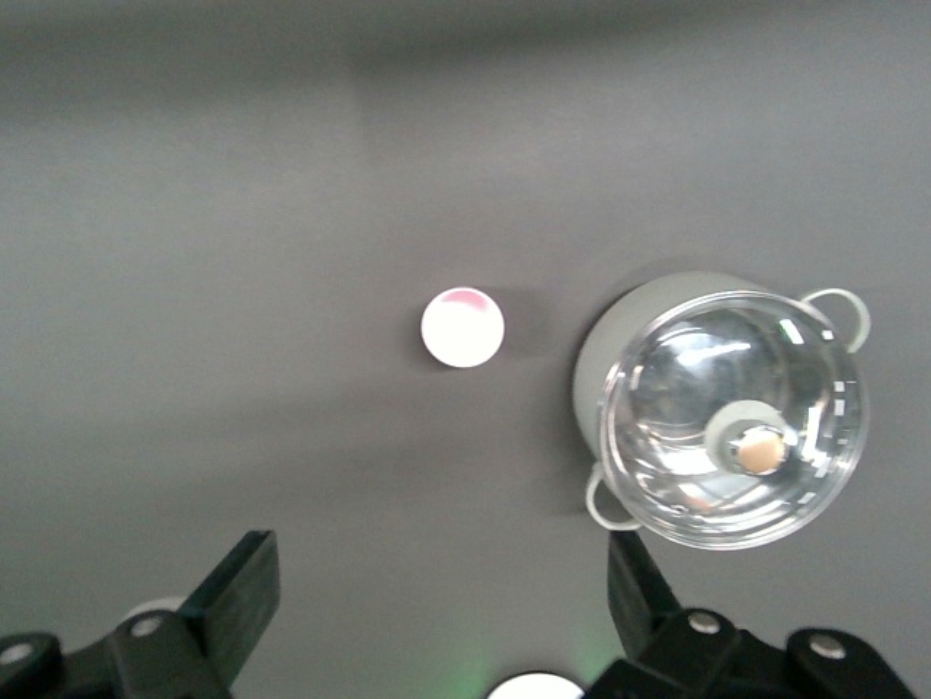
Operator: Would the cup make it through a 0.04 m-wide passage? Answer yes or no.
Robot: No.
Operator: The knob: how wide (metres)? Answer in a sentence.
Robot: It's about 0.038 m across.
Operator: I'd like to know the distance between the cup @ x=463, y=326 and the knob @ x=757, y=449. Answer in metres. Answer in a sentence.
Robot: They're about 0.277 m apart.
